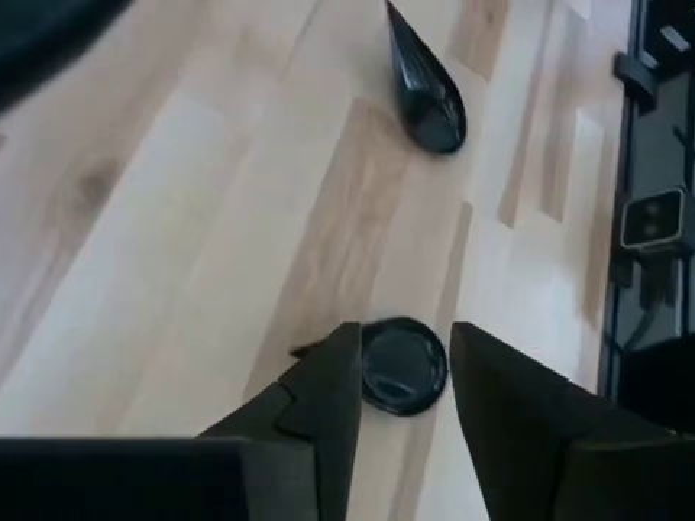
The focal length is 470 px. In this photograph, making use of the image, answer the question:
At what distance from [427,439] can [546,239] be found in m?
0.168

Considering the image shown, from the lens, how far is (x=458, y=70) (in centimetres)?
33.0

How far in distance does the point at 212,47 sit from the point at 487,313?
0.727 feet

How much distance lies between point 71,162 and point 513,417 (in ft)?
0.711

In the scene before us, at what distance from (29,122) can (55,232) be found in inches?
1.99

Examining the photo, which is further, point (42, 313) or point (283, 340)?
point (283, 340)

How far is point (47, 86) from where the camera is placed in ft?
0.707

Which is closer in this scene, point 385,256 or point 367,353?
point 367,353

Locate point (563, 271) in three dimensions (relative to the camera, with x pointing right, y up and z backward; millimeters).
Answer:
(157, -8, -333)

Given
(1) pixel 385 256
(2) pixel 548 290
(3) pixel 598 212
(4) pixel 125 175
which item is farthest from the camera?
(3) pixel 598 212

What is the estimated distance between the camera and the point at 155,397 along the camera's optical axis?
20.9 centimetres

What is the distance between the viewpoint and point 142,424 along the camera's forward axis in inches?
8.06

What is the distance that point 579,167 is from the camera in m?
0.368

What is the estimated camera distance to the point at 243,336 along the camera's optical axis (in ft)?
0.753

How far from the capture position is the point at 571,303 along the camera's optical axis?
0.329m

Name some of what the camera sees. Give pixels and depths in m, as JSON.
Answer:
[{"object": "mini plate", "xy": [401, 366], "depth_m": 0.253}]

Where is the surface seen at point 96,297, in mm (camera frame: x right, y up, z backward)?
(-109, -16, -207)

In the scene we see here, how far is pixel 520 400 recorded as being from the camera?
6.8cm
